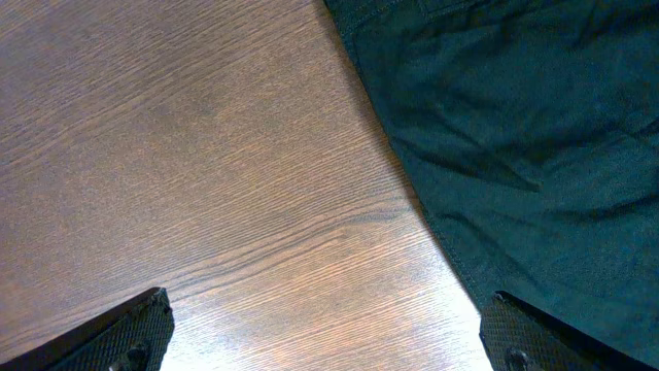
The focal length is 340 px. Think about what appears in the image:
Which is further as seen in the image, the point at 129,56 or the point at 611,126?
the point at 129,56

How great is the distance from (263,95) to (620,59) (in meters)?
0.263

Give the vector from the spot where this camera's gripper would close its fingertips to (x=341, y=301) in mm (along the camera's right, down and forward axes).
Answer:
(13, 70, 203)

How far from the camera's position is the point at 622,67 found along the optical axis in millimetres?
234

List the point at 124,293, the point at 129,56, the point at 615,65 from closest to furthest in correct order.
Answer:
1. the point at 615,65
2. the point at 129,56
3. the point at 124,293

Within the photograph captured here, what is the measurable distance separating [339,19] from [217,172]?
15.9 cm

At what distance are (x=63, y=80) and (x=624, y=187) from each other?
463 mm

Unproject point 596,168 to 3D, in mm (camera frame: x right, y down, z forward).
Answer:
(202, -12, 248)

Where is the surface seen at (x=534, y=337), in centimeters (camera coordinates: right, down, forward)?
(4.6, 3.4, 7.3)

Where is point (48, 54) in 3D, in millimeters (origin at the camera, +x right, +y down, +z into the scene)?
(-240, -112, 286)

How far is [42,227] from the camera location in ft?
1.025

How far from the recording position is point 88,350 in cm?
6.2

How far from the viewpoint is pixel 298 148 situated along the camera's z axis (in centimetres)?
28.0

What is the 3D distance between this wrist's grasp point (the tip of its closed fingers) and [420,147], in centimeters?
18.9

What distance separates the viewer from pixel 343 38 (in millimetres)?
251

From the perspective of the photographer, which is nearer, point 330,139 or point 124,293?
point 330,139

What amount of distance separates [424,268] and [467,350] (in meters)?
0.087

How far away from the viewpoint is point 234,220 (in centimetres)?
29.4

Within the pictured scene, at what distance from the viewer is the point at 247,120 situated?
28.0cm

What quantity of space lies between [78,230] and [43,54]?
15.8 centimetres

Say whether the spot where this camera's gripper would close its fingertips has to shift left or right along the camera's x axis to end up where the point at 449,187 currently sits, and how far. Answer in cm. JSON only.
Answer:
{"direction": "right", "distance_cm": 9.6}

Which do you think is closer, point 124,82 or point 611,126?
point 611,126

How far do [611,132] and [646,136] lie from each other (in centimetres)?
2.3

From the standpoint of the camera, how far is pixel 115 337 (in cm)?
7.0

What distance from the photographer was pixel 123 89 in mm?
285

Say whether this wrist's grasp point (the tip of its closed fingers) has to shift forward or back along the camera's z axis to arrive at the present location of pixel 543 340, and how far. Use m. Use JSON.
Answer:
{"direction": "back", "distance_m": 0.025}

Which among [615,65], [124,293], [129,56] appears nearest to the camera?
[615,65]
